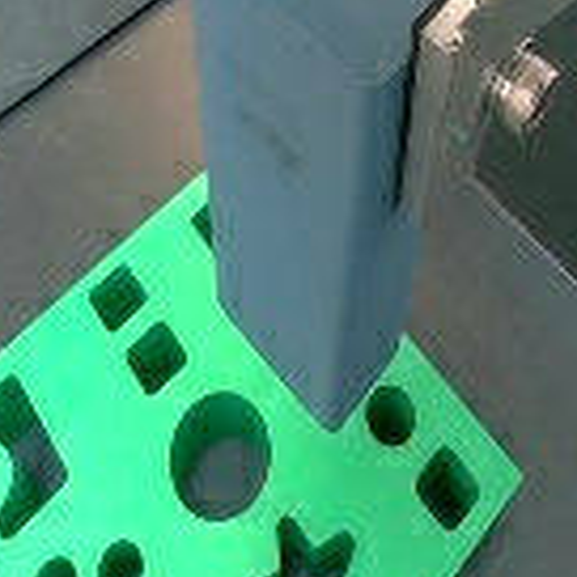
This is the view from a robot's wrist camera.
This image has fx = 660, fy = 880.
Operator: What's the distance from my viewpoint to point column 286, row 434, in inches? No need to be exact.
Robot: 14 inches
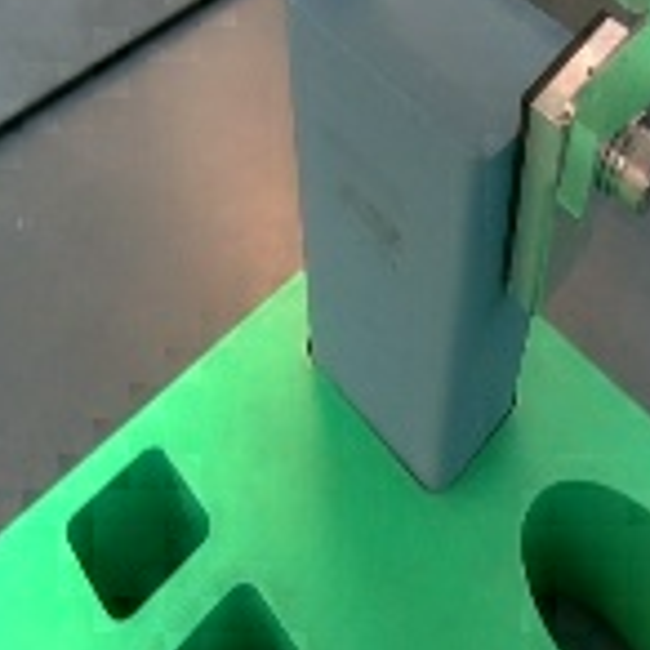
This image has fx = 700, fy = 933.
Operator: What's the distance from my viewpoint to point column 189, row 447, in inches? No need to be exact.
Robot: 7 inches
